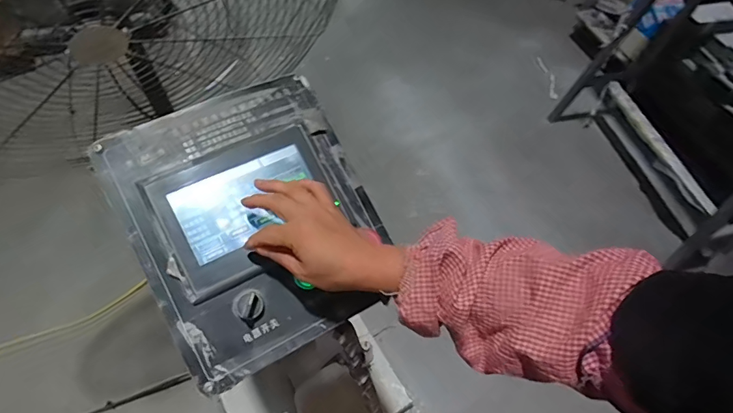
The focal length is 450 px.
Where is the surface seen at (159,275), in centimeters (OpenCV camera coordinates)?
(-21.8, 7.3, 47.3)

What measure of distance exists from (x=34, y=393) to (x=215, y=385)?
3.871 ft

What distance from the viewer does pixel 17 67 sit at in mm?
731

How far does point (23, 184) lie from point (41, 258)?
0.921 feet

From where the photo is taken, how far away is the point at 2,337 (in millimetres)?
1575

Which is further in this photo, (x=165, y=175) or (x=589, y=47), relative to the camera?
(x=589, y=47)

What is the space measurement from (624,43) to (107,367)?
2492 millimetres

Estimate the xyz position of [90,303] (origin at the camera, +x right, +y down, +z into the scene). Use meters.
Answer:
(-1.061, 0.372, 1.725)

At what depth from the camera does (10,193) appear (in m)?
1.623

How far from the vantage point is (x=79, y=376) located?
4.238ft

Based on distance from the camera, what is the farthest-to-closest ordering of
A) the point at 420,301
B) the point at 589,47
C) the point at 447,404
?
the point at 589,47 → the point at 447,404 → the point at 420,301

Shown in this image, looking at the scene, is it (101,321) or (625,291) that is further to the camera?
(101,321)

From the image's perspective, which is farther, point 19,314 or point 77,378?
point 19,314

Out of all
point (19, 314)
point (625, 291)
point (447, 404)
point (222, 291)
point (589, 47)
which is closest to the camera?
point (625, 291)

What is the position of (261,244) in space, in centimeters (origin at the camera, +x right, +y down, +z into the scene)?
(-10.6, 3.8, 45.0)

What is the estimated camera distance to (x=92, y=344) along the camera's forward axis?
134.2 centimetres

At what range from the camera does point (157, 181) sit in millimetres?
482

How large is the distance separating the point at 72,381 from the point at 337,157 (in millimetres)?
1220

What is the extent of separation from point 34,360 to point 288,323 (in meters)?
1.239

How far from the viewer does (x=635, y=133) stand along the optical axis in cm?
186.7

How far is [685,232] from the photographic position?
176.5cm

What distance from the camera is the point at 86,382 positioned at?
129.3 cm

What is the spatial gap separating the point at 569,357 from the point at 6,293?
192.3 centimetres
